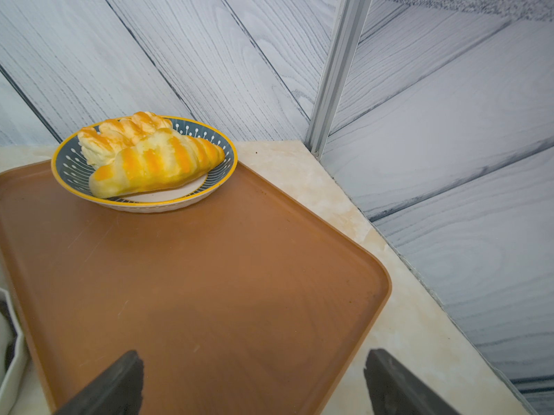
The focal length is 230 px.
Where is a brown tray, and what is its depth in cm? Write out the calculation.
Pixel: (244, 297)
Edge pixels: (9, 286), (390, 292)
Size in the image = sqrt((390 - 9)**2 + (292 - 286)**2) = 381 px
Real size ~ 32.6 cm
Distance = focal length * real size / size in the image = 230 * 32.6 / 381 = 19.7 cm
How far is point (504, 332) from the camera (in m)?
0.231
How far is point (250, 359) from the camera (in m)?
0.172
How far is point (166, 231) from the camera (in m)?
0.245
